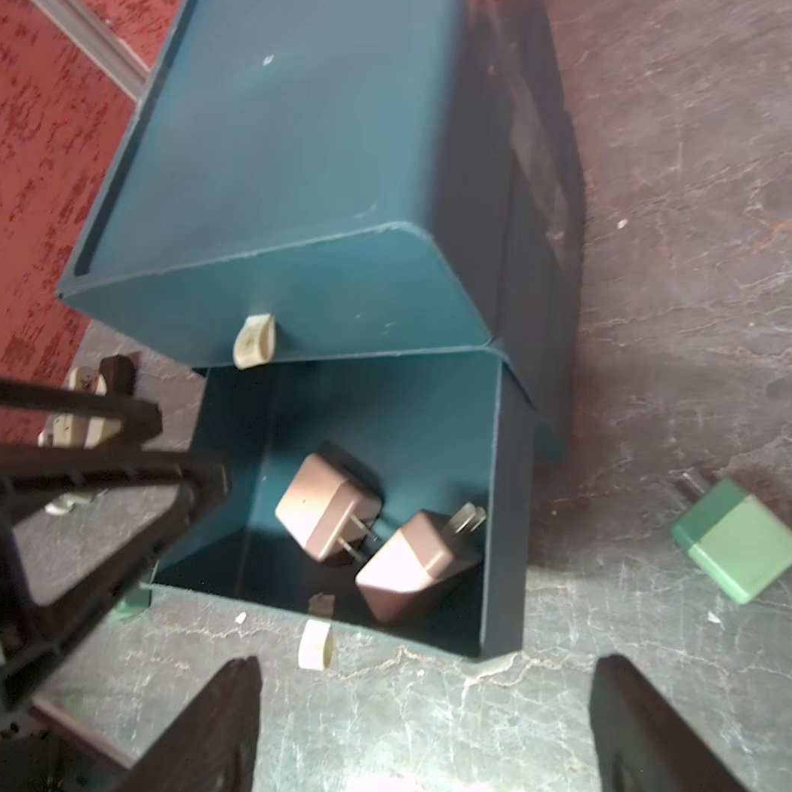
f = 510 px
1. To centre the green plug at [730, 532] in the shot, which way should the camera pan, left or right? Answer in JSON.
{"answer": "right"}
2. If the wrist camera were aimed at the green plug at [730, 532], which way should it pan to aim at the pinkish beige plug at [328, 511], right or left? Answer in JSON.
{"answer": "left"}
